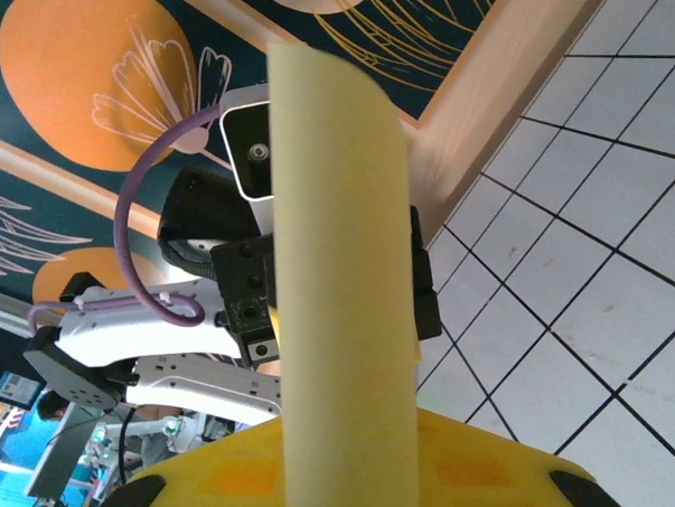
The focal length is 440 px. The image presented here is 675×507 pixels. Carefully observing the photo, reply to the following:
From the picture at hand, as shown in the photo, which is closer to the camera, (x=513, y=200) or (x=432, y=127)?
(x=513, y=200)

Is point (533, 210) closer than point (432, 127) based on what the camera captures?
Yes

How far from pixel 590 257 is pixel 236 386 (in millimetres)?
385

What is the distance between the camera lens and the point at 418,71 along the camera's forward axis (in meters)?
0.700

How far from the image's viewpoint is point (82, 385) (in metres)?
0.397

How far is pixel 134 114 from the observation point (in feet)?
2.253

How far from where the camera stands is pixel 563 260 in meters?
0.476

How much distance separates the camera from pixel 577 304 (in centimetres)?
43.6

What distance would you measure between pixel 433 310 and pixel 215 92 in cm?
58.3

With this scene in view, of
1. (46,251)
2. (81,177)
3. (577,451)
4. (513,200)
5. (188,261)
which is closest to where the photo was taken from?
(188,261)

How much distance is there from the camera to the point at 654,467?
0.315 m

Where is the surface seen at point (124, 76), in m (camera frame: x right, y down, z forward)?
(-0.315, -0.262, 0.661)

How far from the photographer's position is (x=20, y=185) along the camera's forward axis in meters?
0.737

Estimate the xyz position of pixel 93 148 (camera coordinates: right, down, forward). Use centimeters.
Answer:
(-39.0, -16.8, 71.0)

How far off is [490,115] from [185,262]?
0.628 m

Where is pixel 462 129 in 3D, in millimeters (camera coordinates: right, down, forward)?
(211, -209, 746)

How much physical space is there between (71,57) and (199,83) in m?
0.182

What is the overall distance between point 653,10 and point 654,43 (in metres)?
0.059

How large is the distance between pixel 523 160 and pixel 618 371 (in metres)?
0.341

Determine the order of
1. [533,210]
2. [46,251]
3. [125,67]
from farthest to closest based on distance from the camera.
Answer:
[46,251]
[125,67]
[533,210]

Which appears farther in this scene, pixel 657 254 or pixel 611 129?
pixel 611 129

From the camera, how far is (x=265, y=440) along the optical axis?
7.4 centimetres

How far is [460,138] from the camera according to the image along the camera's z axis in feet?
2.465
